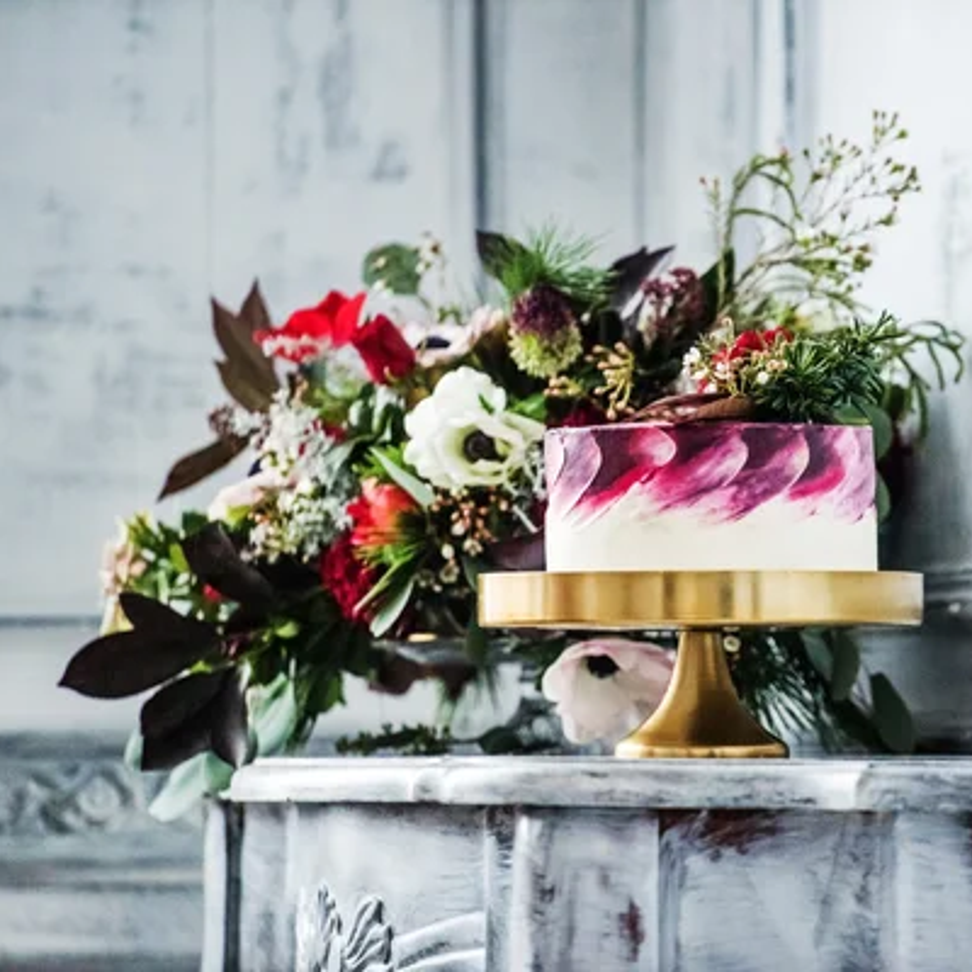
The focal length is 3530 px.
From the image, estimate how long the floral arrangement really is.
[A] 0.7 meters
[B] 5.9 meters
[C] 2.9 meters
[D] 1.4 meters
A
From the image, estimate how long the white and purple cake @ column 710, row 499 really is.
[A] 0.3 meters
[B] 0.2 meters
B
